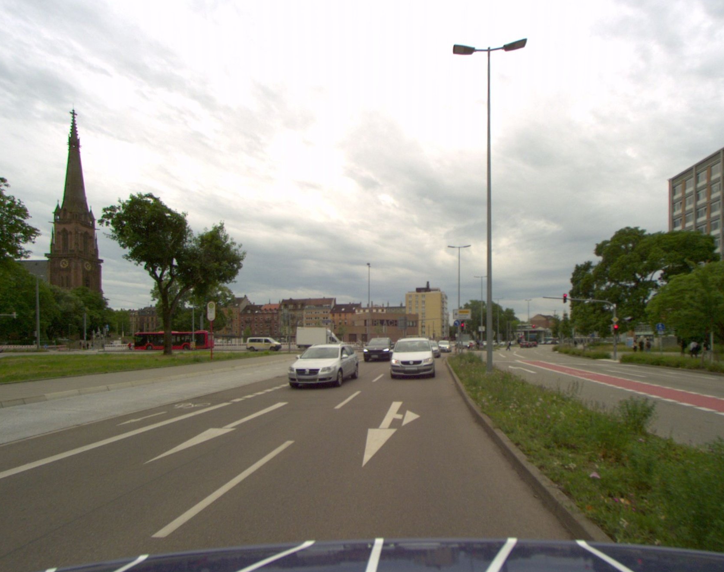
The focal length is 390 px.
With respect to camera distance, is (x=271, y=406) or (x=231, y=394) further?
(x=231, y=394)

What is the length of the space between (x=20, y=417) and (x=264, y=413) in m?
5.50

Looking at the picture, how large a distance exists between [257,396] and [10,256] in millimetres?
31273

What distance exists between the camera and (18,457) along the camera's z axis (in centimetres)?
618

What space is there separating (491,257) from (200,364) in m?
16.7

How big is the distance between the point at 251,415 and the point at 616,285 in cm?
6788

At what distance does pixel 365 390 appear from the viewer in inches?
505

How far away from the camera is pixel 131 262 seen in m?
28.2

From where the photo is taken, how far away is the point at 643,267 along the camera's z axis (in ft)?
188

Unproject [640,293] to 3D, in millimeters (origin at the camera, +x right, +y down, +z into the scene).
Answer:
(42197, 1300, 57909)

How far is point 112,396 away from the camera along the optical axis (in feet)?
39.9

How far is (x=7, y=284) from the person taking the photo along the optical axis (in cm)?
3409

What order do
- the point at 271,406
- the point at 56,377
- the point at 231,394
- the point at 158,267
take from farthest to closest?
1. the point at 158,267
2. the point at 56,377
3. the point at 231,394
4. the point at 271,406

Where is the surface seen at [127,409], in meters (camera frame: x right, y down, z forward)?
(-6.02, 3.22, 10.05)

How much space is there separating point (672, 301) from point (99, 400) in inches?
1517

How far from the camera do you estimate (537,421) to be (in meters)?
6.56

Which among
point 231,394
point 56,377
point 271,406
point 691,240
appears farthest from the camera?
point 691,240

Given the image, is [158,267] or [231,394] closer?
[231,394]

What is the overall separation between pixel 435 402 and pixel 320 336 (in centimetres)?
4570

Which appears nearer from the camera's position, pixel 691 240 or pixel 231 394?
pixel 231 394

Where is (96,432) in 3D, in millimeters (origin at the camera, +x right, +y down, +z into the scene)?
(-5288, 2937, 7760)

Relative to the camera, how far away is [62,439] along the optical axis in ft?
23.6

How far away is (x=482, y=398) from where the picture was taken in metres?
9.56
